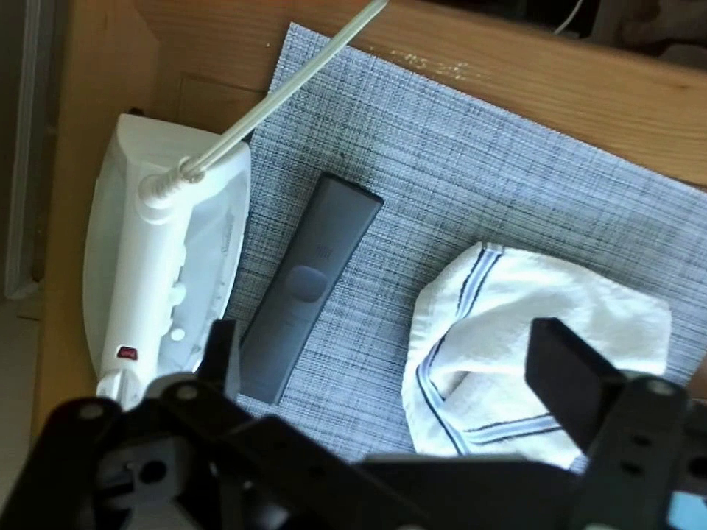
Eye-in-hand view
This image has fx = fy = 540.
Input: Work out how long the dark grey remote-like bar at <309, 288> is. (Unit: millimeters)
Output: 190 millimeters
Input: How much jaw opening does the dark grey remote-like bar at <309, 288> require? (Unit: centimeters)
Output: 4.4 centimeters
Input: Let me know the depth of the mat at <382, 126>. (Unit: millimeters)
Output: 415 millimeters
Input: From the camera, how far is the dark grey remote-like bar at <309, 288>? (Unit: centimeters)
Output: 42.1 centimeters
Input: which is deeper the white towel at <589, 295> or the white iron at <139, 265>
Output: the white towel
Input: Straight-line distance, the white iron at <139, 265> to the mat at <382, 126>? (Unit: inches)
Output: 8.7 inches
